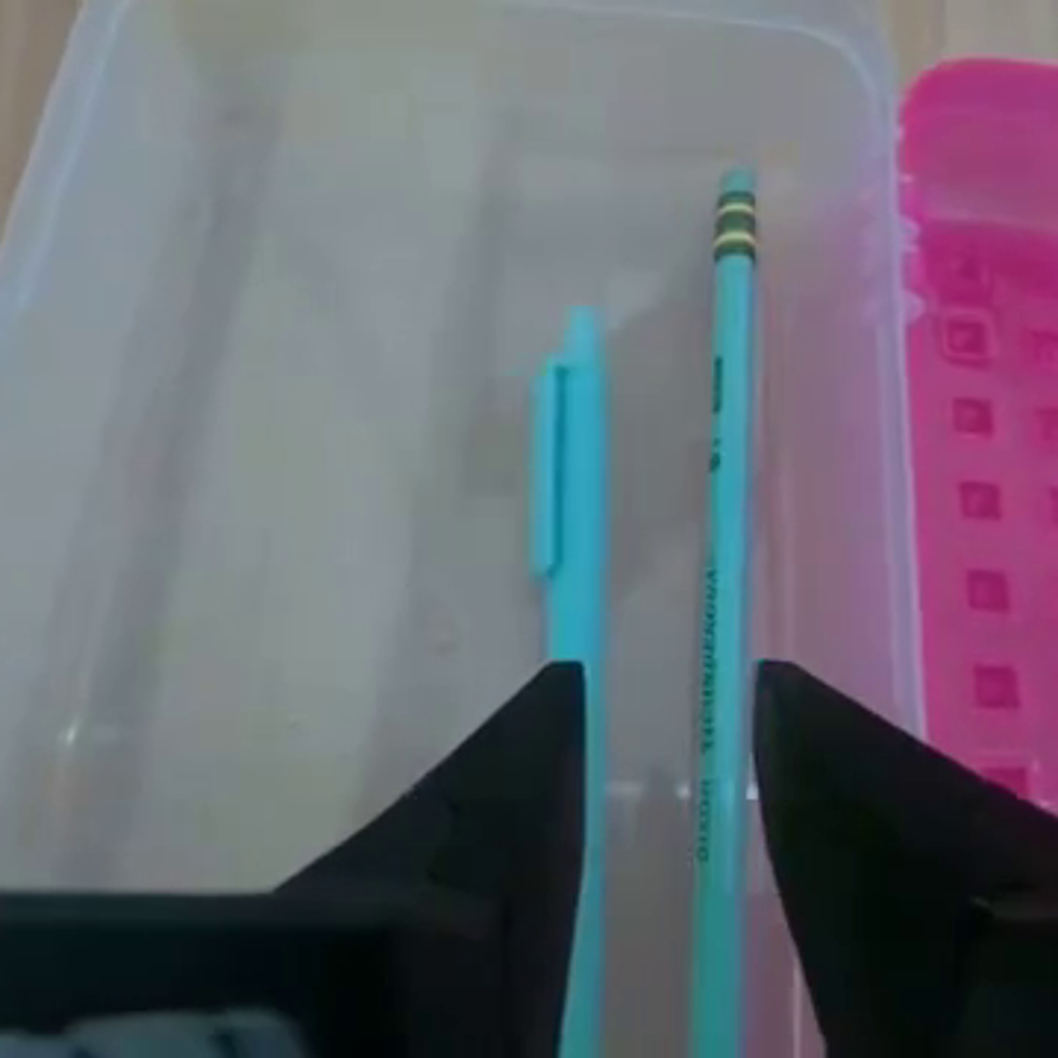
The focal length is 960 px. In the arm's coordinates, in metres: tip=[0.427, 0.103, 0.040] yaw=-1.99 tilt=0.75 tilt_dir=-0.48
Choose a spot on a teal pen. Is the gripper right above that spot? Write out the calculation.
Teal pen: pixel (559, 471)
Going straight down, the gripper lands at: (625, 758)
Offset right in the picture ≈ -0.011 m
Offset up in the picture ≈ 0.047 m
Picture right, in the arm's axes = (cos(yaw), sin(yaw)) = (cos(-1.99), sin(-1.99)) = (-0.407, -0.913)
Picture up, in the arm's axes = (-sin(yaw), cos(yaw)) = (0.913, -0.407)
Move = offset right × picture right + offset up × picture up = -0.011 × (-0.407, -0.913) + 0.047 × (0.913, -0.407) = (0.047, -0.009) m
New position = tip + move = (0.427, 0.103) + (0.047, -0.009) = (0.474, 0.094) m
Distance to move = √(0.047² + (-0.009)²) = 0.048 m
Lined up (within 0.02 m)? 0.048 ≥ 0.02, so no
